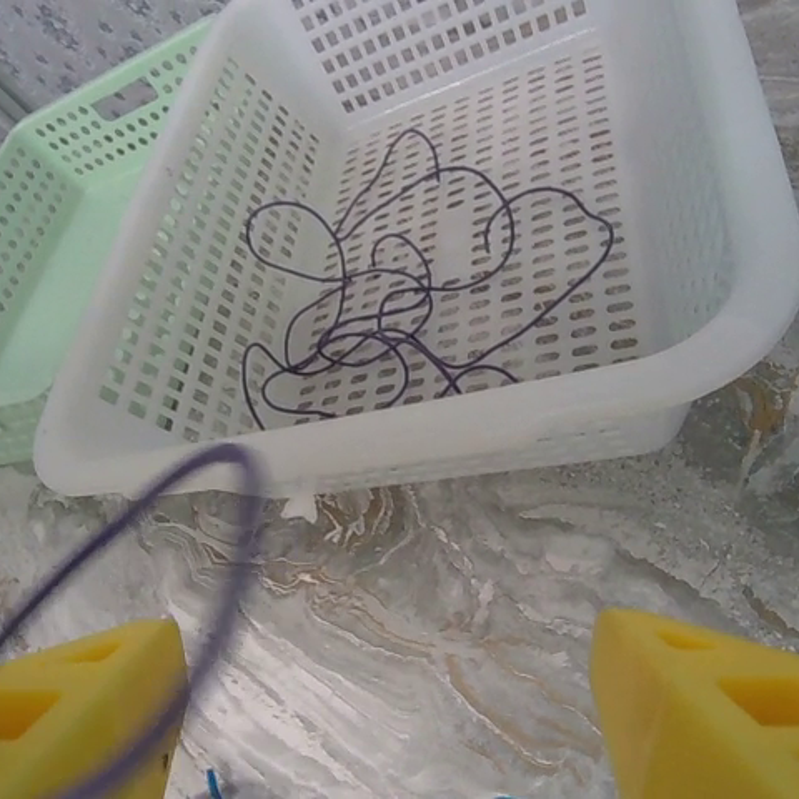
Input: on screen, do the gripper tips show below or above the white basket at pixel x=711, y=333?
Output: below
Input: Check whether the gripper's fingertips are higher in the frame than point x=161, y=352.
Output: no
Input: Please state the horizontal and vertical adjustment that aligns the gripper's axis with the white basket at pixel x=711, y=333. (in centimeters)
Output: right: 7.2; up: 2.5
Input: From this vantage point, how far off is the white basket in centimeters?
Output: 14.2
